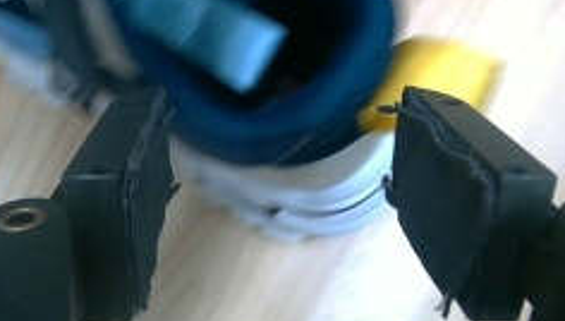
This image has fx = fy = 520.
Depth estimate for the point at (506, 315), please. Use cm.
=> 8.7 cm
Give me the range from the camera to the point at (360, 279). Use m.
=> 0.211 m
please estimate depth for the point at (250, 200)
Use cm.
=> 19.4 cm
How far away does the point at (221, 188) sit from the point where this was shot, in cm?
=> 19.8 cm
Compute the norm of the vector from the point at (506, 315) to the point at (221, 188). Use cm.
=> 12.7 cm
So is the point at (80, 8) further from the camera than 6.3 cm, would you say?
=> yes
